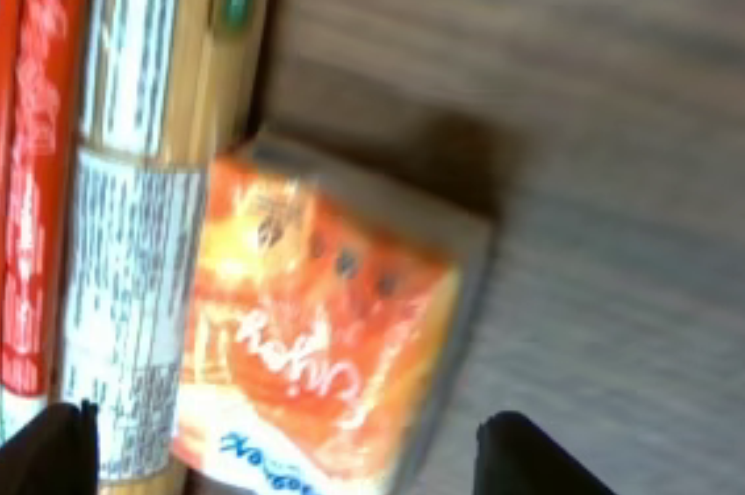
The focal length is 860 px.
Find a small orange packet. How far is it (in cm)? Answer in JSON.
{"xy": [338, 261], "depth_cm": 15.5}
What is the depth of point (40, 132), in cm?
16.1
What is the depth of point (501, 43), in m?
0.155
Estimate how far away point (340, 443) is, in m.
0.164
